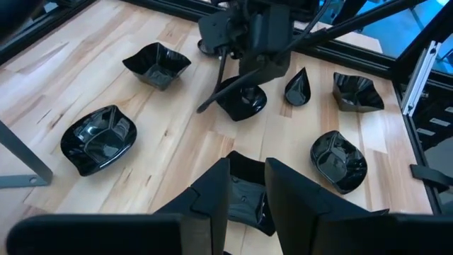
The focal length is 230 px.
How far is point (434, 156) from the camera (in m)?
0.627
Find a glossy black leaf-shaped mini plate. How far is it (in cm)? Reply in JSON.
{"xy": [98, 139], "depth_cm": 29.6}
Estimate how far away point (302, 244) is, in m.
0.067
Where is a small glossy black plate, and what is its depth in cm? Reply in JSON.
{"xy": [338, 161], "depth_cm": 34.1}
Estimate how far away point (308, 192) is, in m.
0.071
